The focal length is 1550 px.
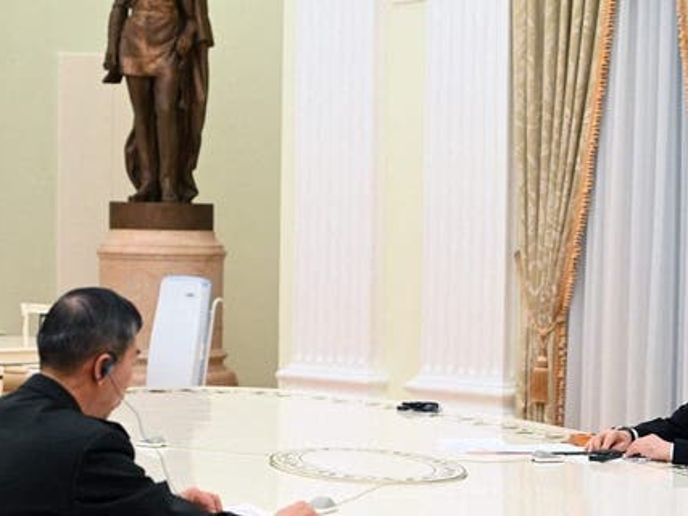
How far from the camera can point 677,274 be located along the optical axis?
7.21 metres

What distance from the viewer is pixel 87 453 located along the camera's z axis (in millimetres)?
2828

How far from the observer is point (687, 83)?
698 cm

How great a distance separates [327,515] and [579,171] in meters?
4.08

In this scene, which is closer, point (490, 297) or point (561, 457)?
point (561, 457)

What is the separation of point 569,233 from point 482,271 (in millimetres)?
527

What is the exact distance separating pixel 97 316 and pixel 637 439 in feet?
6.94

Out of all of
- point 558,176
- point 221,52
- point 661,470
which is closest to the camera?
point 661,470

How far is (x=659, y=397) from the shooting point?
720cm

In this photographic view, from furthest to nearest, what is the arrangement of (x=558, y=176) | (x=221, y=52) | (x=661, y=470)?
1. (x=221, y=52)
2. (x=558, y=176)
3. (x=661, y=470)

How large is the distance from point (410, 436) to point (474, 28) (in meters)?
3.38

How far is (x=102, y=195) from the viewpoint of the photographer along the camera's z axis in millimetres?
10968

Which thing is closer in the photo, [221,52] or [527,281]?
[527,281]

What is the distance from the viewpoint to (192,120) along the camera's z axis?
8.90m

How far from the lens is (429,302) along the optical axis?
7.90 m

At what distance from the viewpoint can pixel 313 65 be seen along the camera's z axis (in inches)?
326

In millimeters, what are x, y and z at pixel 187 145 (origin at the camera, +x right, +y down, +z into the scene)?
(-901, -646, 8929)

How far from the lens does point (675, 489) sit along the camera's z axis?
396 cm

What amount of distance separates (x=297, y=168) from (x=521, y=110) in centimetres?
138

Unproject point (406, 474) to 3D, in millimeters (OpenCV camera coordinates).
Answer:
(168, 579, 4146)

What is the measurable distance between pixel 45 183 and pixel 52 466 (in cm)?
849

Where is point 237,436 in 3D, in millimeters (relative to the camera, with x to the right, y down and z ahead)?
(-334, 558, 4860)

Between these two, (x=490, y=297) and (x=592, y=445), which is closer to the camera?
(x=592, y=445)
